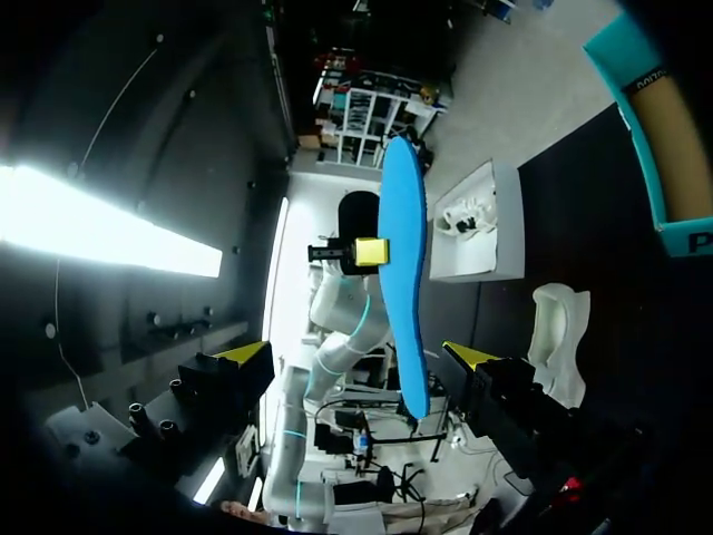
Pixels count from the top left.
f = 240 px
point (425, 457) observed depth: 190 cm
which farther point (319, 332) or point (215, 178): point (215, 178)
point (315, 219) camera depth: 500 cm
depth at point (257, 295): 470 cm
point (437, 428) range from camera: 172 cm
